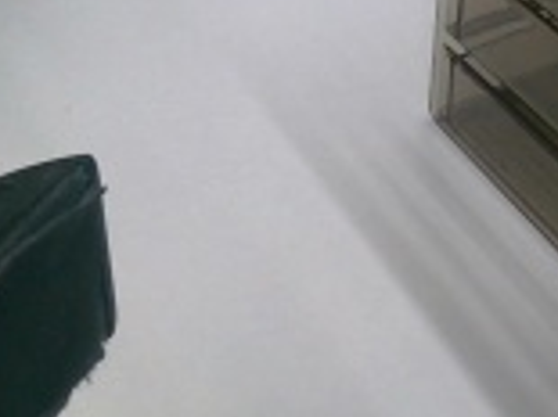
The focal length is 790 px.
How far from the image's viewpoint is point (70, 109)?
0.287 meters

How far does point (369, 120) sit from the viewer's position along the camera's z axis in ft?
0.893

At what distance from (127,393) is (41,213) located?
0.467 ft

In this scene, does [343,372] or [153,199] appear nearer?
[343,372]

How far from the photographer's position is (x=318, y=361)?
0.214 meters

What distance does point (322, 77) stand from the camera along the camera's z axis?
0.288 meters

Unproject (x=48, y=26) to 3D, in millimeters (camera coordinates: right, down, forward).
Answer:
(-88, -72, 320)

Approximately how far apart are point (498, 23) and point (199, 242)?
0.109 m

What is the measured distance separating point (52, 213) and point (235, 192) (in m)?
0.174

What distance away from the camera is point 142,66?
300 mm

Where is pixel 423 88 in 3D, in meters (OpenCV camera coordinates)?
(0.053, -0.044, 0.280)

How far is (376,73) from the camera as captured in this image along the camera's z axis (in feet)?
0.946

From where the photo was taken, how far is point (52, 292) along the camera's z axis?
8.0 cm

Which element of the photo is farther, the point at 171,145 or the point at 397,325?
the point at 171,145

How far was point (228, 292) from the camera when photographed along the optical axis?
0.230 metres

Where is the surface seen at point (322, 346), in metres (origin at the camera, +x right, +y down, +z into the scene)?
(0.012, 0.037, 0.216)

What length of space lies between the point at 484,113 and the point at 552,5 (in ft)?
0.177

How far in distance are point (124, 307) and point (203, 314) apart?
0.022 meters

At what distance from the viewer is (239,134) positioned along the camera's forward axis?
0.272 meters
